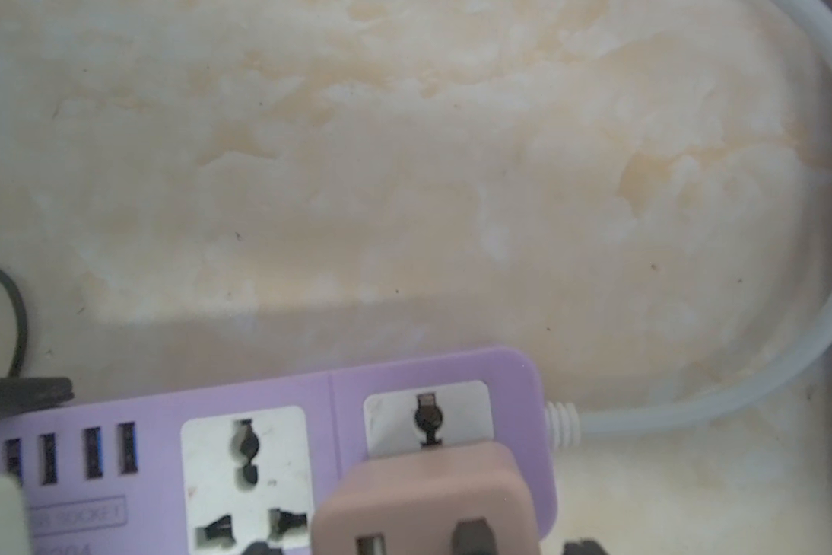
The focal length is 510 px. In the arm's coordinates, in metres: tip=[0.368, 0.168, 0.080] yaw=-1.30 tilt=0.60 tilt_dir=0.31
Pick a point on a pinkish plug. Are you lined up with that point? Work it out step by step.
Pinkish plug: at (423, 493)
Spot straight below the gripper: (425, 532)
Offset right in the picture: about 0.000 m
Offset up in the picture: about 0.006 m
Picture right, in the arm's axes = (cos(yaw), sin(yaw)) = (cos(-1.30), sin(-1.30)) = (0.267, -0.964)
Picture up, in the arm's axes = (-sin(yaw), cos(yaw)) = (0.964, 0.267)
Move = offset right * picture right + offset up * picture up = 0.000 * (0.267, -0.964) + 0.006 * (0.964, 0.267) = (0.006, 0.002) m
Target = tip + move = (0.368, 0.168) + (0.006, 0.002) = (0.374, 0.170) m
Distance to move = sqrt(0.006^2 + 0.002^2) = 0.006 m
Lined up (within 0.02 m)? 0.006 < 0.02, so yes
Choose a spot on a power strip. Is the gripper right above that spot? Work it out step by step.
Power strip: at (327, 426)
Spot straight below the gripper: (425, 532)
Offset right in the picture: about -0.025 m
Offset up in the picture: about 0.011 m
Picture right, in the arm's axes = (cos(yaw), sin(yaw)) = (cos(-1.30), sin(-1.30)) = (0.267, -0.964)
Picture up, in the arm's axes = (-sin(yaw), cos(yaw)) = (0.964, 0.267)
Move = offset right * picture right + offset up * picture up = -0.025 * (0.267, -0.964) + 0.011 * (0.964, 0.267) = (0.004, 0.027) m
Target = tip + move = (0.368, 0.168) + (0.004, 0.027) = (0.372, 0.195) m
Distance to move = sqrt(0.004^2 + 0.027^2) = 0.027 m
Lined up (within 0.02 m)? 0.027 >= 0.02, so no
